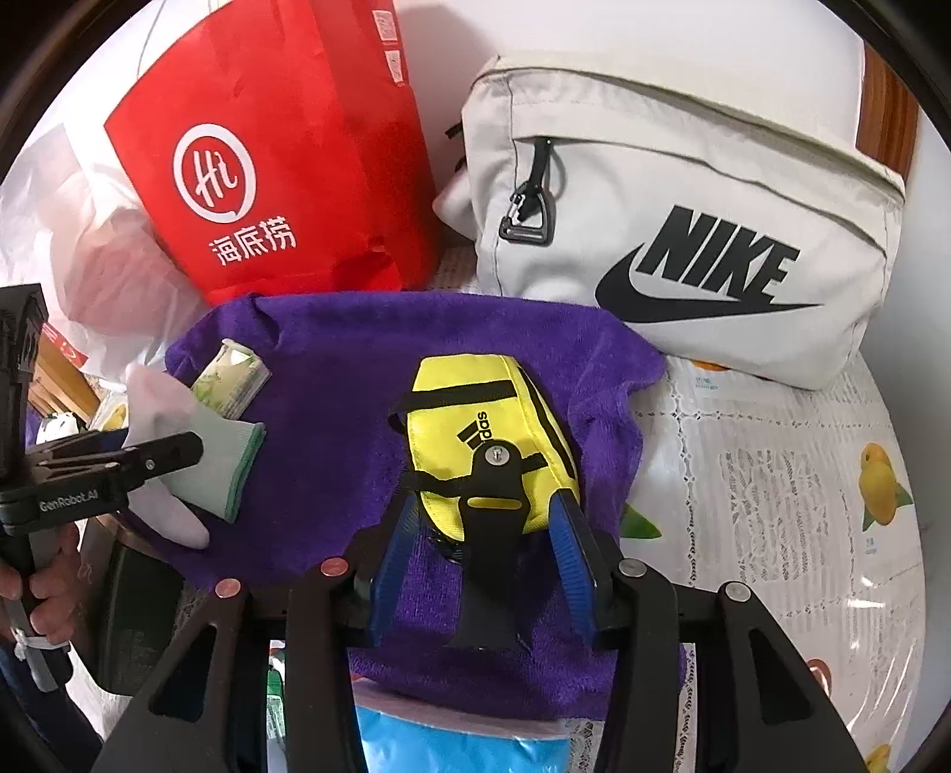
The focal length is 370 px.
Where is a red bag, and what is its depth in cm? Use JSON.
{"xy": [272, 151], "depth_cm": 15.4}
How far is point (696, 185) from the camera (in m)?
0.139
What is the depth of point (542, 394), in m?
0.200
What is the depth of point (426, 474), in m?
0.161
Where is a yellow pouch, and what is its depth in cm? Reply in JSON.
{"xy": [467, 401], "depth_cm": 18.6}
